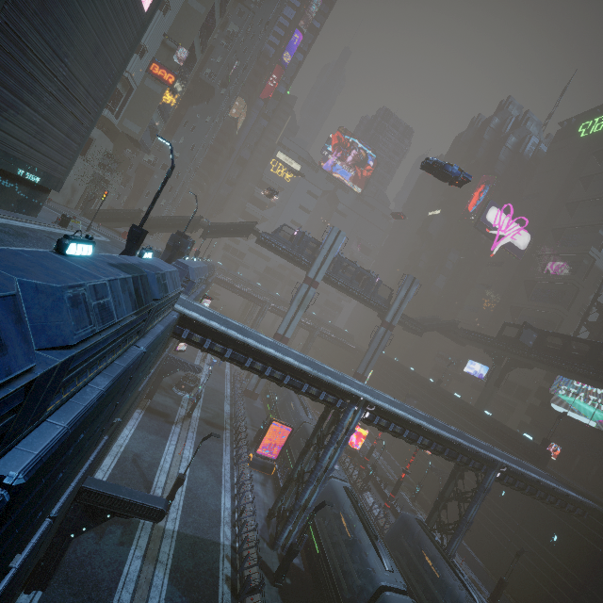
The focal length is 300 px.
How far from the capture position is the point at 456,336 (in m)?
50.9

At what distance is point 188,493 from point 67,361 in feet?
70.2

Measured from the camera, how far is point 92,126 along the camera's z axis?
20.3 metres

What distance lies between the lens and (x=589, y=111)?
223 ft

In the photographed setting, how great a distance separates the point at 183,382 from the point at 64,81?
28.3 meters

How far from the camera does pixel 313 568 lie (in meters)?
19.9

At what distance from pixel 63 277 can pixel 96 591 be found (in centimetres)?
1651

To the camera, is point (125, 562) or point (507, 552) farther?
point (507, 552)

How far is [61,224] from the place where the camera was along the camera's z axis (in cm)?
2180

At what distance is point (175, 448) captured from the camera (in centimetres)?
2494

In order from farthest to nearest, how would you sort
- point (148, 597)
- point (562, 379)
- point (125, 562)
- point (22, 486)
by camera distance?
point (562, 379)
point (125, 562)
point (148, 597)
point (22, 486)

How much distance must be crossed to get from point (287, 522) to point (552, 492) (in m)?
22.8

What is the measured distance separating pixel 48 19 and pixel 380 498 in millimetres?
46046

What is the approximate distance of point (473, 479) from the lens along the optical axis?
124 feet

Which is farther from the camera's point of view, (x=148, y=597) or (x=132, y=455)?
(x=132, y=455)

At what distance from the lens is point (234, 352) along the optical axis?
17984mm

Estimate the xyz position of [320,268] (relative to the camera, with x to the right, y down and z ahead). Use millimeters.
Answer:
(2733, -4732, 42656)

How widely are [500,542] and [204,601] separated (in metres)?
32.9

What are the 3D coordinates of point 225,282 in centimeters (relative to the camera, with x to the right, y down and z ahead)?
(-1651, -420, 6562)

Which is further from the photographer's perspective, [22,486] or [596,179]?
[596,179]

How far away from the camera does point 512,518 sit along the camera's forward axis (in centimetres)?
3228

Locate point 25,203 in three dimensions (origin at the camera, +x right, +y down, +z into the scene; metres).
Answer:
(-17.04, -6.09, 18.64)

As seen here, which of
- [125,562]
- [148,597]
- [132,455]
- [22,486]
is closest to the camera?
[22,486]
